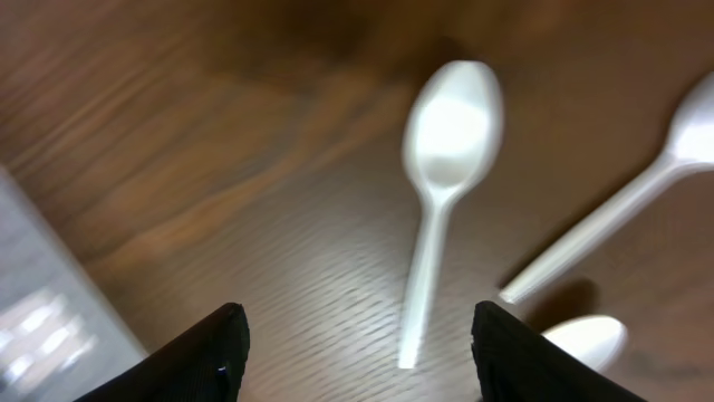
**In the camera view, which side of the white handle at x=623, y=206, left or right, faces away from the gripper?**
right

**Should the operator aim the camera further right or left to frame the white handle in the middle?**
right

